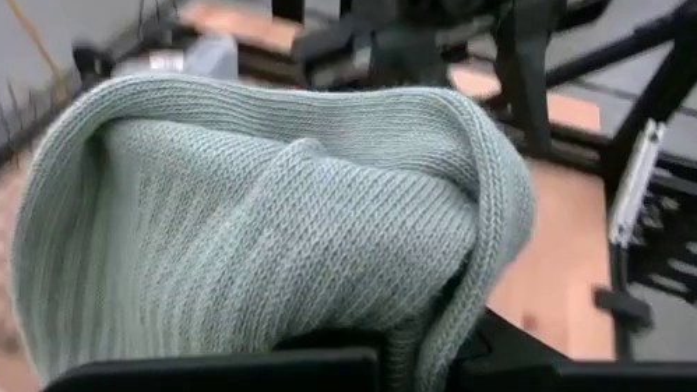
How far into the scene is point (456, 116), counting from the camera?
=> 3.1 inches
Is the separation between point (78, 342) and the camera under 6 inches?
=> Yes
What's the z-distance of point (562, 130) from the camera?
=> 26.4 inches
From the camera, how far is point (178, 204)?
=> 3.1 inches
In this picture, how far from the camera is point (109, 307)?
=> 3.5 inches
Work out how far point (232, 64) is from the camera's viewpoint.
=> 27.5 inches
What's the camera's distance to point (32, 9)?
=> 94.4 inches
